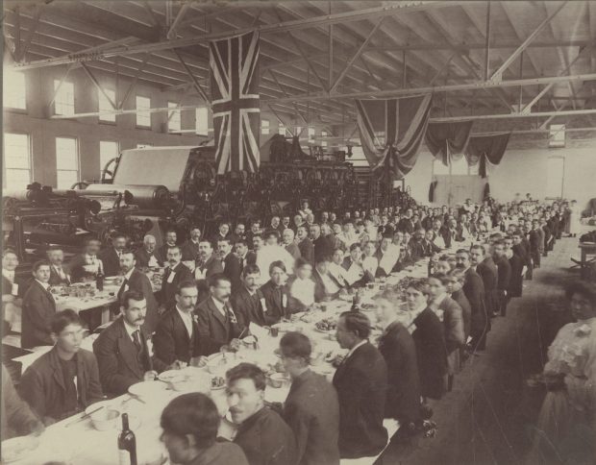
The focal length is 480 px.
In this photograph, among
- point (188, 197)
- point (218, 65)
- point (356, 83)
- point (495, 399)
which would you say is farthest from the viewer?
point (356, 83)

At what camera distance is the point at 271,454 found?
7.48 feet

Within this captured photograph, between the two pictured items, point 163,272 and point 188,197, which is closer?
point 163,272

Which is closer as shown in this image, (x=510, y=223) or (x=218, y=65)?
(x=218, y=65)

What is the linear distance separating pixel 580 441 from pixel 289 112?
17362 mm

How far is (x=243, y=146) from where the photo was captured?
18.9 feet

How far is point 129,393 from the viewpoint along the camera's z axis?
3111 millimetres

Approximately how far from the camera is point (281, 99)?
9750 millimetres

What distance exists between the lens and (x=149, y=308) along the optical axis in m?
5.17

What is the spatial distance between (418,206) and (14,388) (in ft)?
53.5

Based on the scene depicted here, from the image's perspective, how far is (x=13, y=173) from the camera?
2.91 metres

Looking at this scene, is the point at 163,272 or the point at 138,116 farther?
the point at 138,116

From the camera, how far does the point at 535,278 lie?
10.5 m

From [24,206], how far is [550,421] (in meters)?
3.91

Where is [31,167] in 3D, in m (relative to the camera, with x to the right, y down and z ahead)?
(-1.75, -0.43, 3.15)

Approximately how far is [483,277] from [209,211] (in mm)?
5705

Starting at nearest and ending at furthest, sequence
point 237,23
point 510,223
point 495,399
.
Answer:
1. point 495,399
2. point 237,23
3. point 510,223

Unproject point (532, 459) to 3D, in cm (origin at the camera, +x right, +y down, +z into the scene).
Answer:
(182, 177, 374)

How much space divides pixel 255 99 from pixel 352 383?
12.8 feet

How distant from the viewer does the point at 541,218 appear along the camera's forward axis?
35.4 feet

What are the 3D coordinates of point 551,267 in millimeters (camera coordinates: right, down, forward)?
(6199, 859, 11742)

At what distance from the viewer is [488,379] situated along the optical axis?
5281mm

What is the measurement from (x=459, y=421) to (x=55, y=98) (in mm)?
4672
